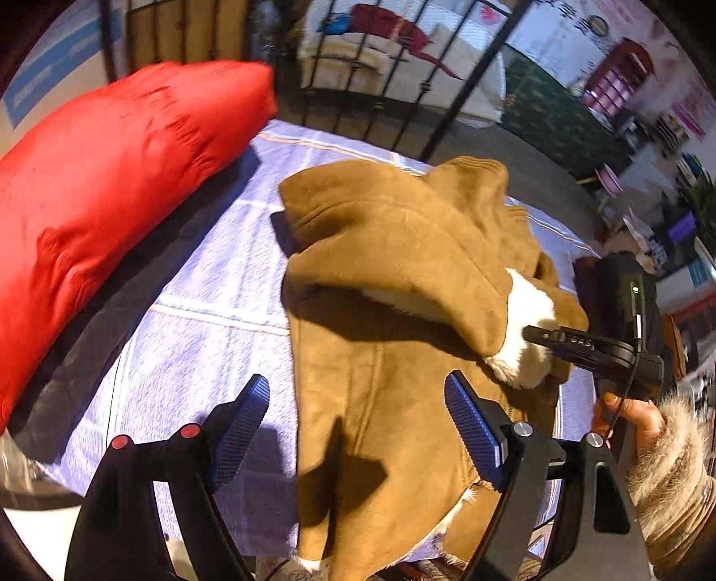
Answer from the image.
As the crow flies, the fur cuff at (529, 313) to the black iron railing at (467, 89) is 0.79 m.
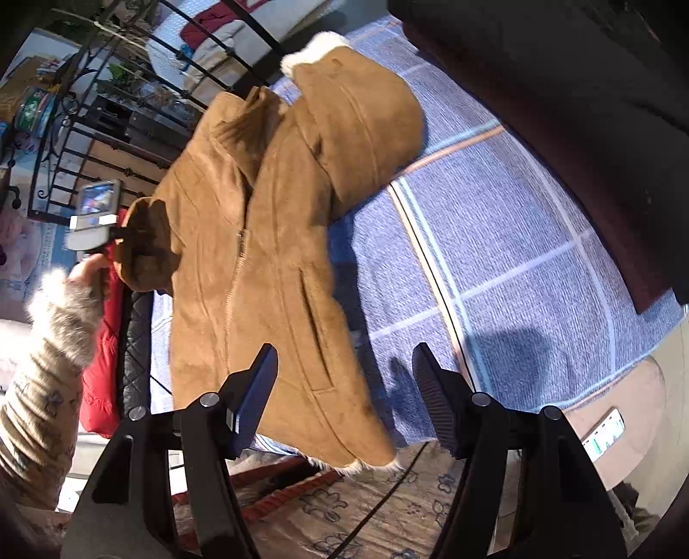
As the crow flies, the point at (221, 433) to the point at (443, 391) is 0.07 m.
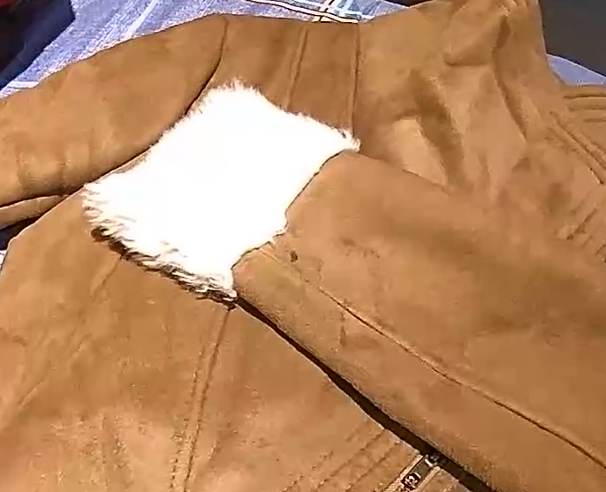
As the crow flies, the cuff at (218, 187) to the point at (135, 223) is 0.05 m.
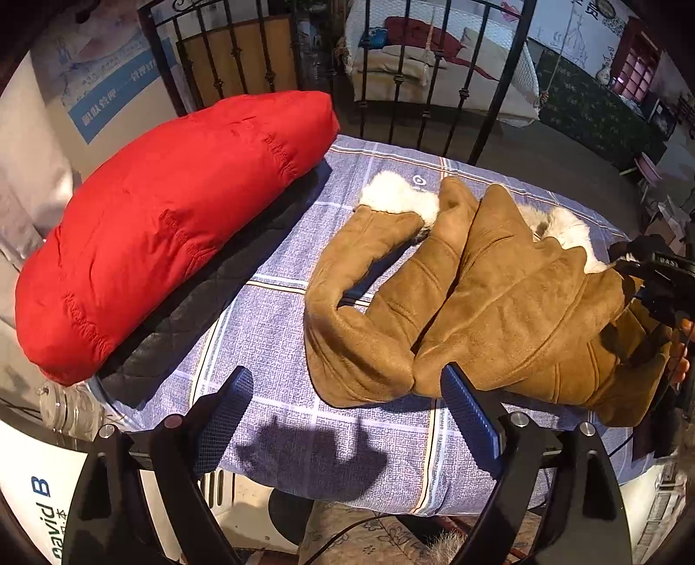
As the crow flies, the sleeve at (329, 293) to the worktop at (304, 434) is 0.18 m.
